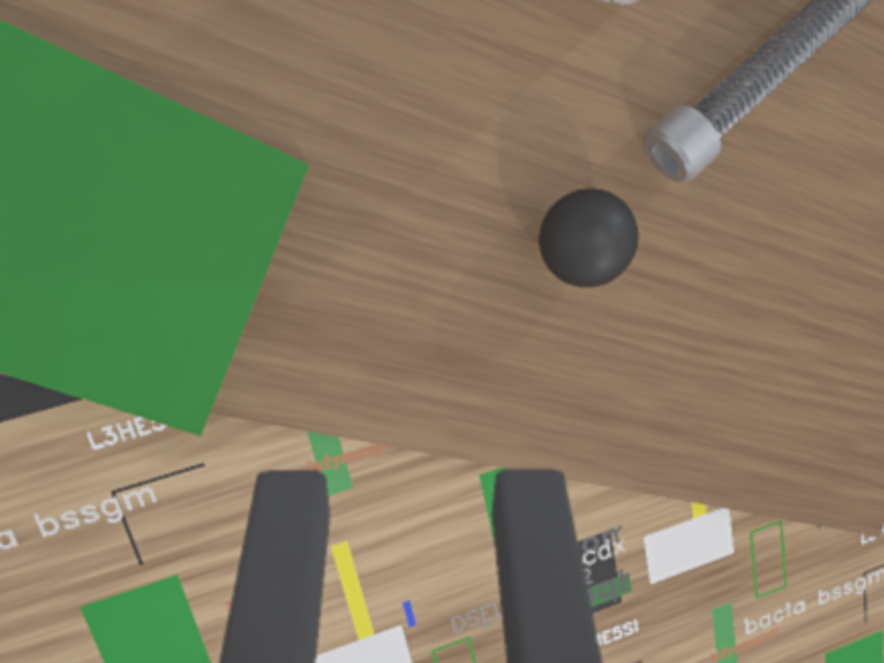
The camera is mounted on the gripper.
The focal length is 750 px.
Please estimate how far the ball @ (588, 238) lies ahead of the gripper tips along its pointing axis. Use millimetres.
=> That'd be 157 millimetres.
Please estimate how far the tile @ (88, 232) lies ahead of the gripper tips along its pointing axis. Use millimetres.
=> That'd be 146 millimetres.
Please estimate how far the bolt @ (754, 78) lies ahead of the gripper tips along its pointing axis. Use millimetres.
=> That'd be 212 millimetres.
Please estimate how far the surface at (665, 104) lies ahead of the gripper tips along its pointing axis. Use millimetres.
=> That'd be 218 millimetres.
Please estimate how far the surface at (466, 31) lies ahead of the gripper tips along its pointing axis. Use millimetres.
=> That'd be 210 millimetres.
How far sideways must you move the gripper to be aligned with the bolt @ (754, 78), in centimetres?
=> About 13 centimetres right, I think.
